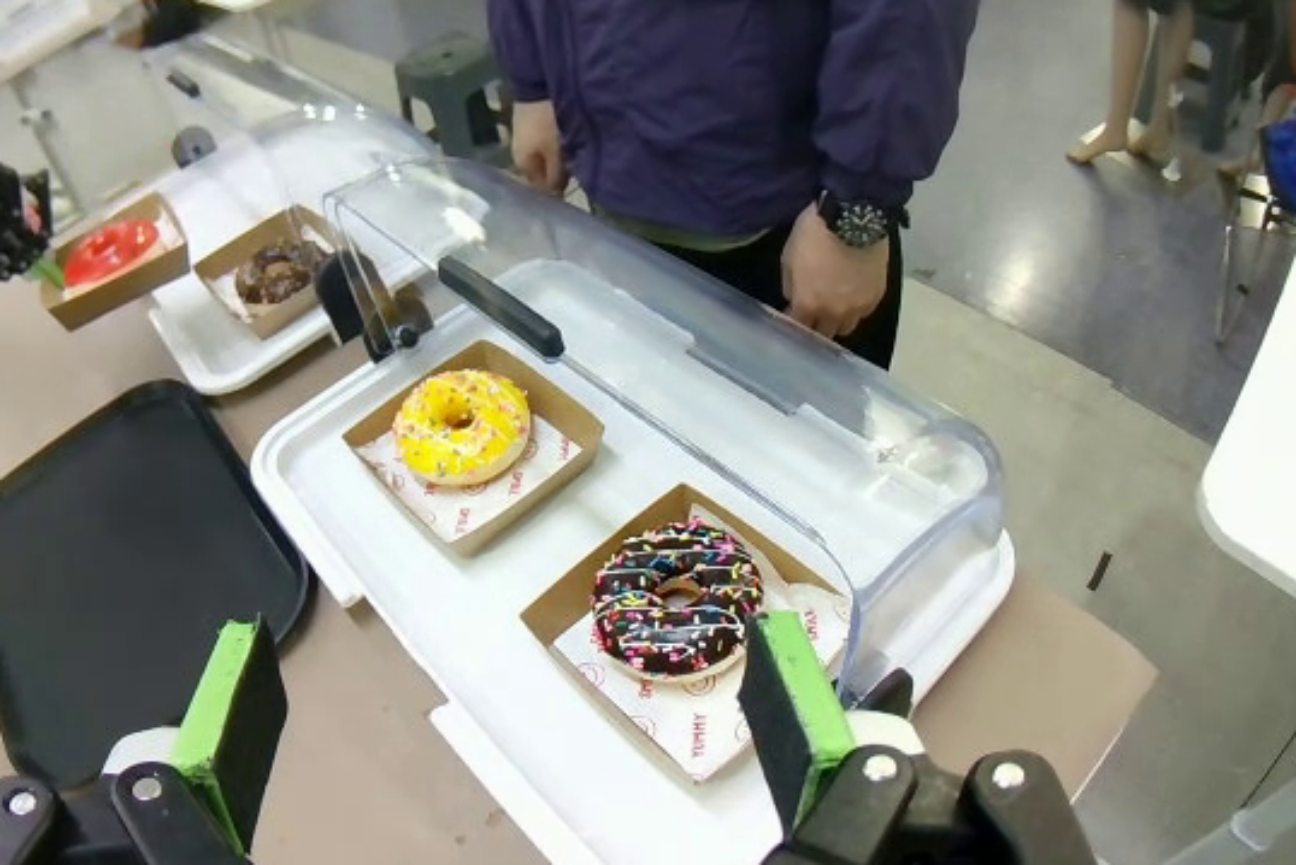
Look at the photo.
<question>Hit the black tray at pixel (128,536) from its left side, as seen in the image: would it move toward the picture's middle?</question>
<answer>Yes.</answer>
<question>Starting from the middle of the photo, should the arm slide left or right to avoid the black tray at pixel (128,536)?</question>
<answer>Right.</answer>
